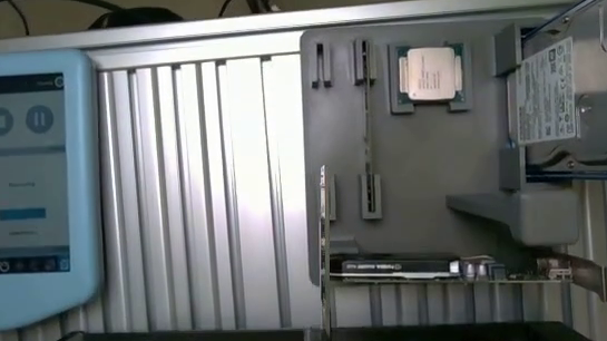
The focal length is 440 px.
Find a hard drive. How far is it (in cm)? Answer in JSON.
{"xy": [578, 72], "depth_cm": 25.8}
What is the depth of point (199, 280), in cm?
38.2
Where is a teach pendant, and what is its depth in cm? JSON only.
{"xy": [5, 173], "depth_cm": 36.0}
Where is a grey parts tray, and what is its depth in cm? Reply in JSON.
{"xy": [428, 184], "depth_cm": 36.5}
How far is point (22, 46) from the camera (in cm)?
38.6
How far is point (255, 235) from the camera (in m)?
0.380
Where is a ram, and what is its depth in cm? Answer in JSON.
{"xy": [369, 117], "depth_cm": 35.9}
